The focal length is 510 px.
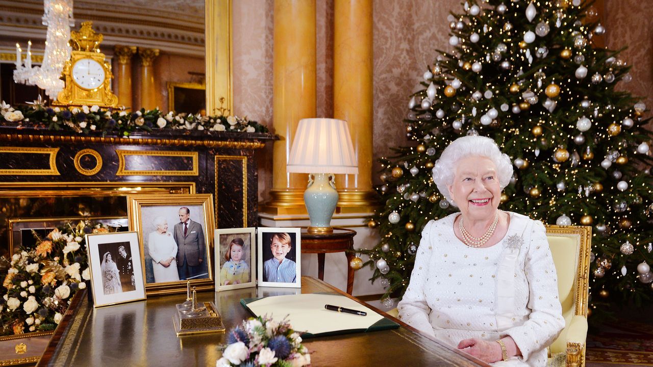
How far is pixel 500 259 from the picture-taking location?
5.91 ft

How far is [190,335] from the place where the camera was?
1.27m

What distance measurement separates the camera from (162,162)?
12.4 ft

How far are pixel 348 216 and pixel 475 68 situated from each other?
1.58 meters

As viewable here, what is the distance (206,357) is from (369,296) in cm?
354

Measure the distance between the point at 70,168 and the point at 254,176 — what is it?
52.5 inches

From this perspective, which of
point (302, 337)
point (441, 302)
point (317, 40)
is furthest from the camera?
point (317, 40)

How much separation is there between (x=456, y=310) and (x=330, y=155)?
185 centimetres

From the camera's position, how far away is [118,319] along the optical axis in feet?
4.52

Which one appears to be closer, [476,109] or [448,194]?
[448,194]

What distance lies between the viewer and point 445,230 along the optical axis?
1966 millimetres

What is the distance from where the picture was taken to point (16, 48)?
3611mm

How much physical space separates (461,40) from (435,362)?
139 inches

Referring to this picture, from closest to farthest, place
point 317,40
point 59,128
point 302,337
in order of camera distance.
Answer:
point 302,337
point 59,128
point 317,40

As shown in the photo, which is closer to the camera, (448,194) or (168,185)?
(448,194)

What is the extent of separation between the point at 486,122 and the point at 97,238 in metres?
2.70

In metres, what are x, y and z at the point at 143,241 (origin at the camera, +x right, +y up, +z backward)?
(-0.59, -0.19, -1.64)

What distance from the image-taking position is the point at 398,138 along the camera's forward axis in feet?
16.1

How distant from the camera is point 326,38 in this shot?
465 cm

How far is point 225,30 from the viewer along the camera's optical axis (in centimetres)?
425

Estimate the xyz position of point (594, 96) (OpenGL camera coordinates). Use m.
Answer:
(1.84, 0.60, -3.47)

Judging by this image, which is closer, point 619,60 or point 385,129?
point 619,60

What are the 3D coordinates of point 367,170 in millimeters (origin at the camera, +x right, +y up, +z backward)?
(359, 115, -4477)
